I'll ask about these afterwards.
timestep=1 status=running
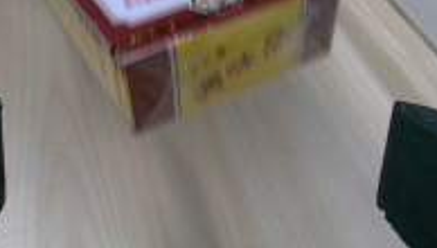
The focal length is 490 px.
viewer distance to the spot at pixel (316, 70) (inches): 9
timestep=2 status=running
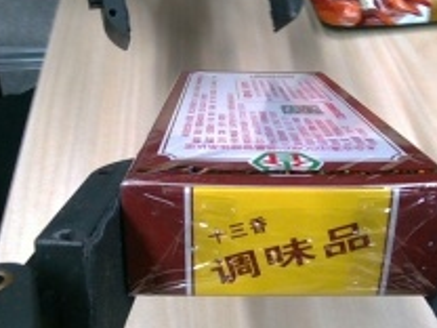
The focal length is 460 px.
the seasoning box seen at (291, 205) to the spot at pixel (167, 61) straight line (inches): 9
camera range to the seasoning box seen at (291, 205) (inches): 3
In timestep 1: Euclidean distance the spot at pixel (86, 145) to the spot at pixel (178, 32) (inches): 5
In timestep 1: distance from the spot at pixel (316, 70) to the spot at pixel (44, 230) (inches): 5
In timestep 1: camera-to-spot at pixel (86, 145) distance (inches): 8
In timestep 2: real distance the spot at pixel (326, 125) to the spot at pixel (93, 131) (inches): 6
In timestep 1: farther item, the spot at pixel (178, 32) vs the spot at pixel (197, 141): spot at pixel (197, 141)
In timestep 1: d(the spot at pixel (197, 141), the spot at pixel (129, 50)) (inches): 4
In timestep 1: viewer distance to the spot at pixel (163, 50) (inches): 4
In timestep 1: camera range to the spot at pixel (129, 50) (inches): 4
